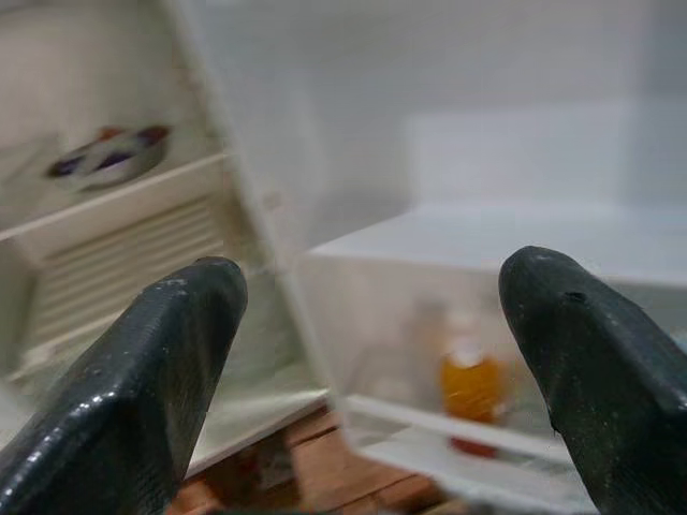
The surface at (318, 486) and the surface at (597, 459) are 67.6 centimeters apart.
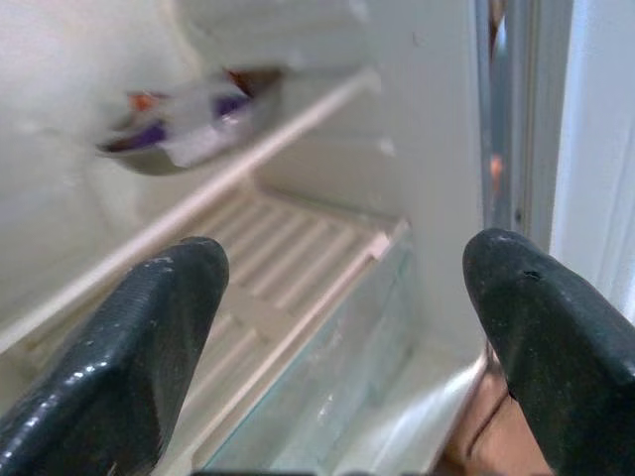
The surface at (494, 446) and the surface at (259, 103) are 49.7 centimeters apart.
